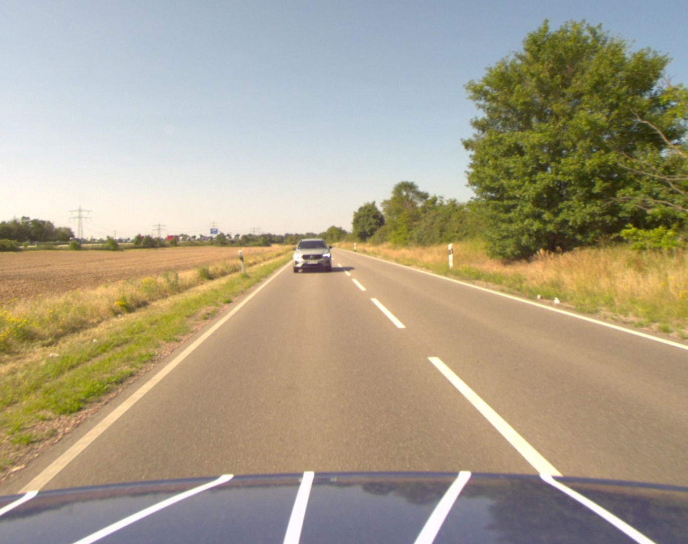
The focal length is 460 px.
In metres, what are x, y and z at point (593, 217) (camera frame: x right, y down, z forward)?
(8.23, -1.87, 15.96)

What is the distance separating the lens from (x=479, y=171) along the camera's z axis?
18289mm

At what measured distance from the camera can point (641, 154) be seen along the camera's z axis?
610 inches

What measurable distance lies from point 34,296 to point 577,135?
20.2m

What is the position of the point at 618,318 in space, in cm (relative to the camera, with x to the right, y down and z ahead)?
(516, 84, 928)

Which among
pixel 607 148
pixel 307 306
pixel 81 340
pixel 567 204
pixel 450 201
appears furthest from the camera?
pixel 450 201

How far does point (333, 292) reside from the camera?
14499 mm

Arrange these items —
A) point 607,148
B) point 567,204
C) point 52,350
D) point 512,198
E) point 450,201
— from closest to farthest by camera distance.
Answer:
point 52,350
point 607,148
point 512,198
point 567,204
point 450,201

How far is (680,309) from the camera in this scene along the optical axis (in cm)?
842

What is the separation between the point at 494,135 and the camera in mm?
17282

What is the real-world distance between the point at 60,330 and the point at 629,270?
12.0m

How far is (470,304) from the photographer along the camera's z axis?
37.6 feet

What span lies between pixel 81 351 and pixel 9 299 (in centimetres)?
1117

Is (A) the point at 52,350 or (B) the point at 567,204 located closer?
(A) the point at 52,350

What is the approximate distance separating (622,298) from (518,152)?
8.84 meters

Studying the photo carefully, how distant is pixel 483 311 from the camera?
10.3 m

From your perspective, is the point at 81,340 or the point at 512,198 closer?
the point at 81,340

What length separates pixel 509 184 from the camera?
17459 mm

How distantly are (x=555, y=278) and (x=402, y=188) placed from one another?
3448 centimetres

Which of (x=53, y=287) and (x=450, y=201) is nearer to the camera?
(x=53, y=287)

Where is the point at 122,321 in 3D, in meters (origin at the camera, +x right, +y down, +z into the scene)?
(-5.04, 1.10, 10.18)

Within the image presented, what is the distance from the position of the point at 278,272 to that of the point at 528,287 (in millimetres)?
13917

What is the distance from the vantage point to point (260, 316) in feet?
33.5
